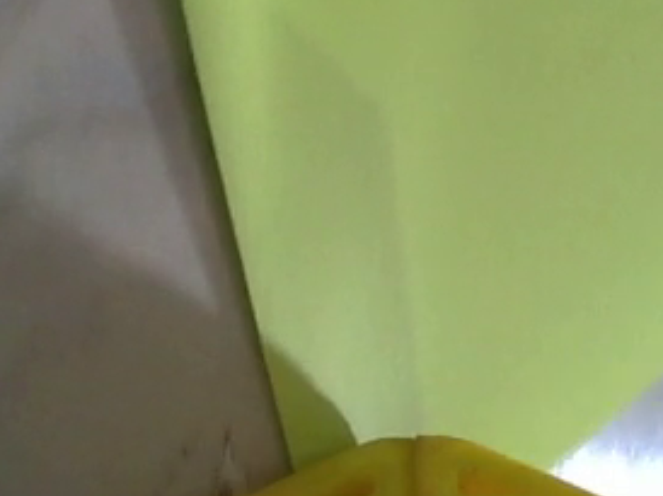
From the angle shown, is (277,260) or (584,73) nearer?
(277,260)

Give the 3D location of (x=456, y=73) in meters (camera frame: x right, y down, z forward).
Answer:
(0.012, -0.017, 0.090)

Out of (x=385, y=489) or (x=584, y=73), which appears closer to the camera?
(x=385, y=489)

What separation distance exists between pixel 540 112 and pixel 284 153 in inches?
1.36

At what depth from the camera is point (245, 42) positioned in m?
0.073

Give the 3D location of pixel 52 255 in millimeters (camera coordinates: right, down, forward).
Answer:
(-19, 0, 68)

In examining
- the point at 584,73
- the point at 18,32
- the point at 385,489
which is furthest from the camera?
the point at 584,73

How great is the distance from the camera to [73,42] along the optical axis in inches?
2.54

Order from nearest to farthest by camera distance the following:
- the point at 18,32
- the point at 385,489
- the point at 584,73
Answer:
the point at 18,32 → the point at 385,489 → the point at 584,73

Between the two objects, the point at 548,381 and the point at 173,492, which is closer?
the point at 173,492

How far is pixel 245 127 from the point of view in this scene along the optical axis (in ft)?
0.248

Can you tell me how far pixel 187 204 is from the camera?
7.4 cm

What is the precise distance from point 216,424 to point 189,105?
0.089 feet

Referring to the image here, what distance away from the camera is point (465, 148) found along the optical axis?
93 mm

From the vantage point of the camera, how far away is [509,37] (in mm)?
94

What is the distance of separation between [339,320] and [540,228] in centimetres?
2.9

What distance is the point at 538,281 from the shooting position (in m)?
0.107

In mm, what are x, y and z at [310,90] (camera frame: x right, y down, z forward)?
(-2, -13, 79)

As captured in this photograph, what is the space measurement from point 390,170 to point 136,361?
28 millimetres

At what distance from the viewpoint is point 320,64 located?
79mm

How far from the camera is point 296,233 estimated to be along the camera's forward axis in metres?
0.082
